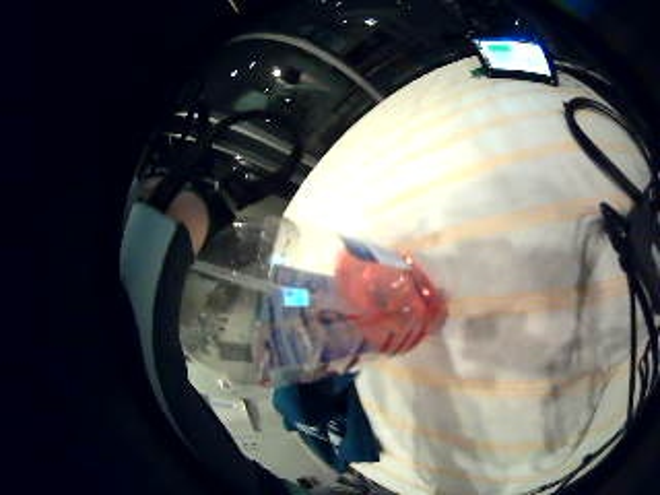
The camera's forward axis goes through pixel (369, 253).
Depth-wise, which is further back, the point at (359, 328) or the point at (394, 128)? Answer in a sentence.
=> Checking the point at (359, 328) against the point at (394, 128), the farther from the camera turns out to be the point at (394, 128).
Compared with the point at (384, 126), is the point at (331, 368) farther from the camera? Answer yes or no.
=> No.
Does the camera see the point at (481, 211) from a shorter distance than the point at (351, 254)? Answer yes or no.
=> No.
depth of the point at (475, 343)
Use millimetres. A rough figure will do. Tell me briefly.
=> The point at (475, 343) sits 95 millimeters from the camera.
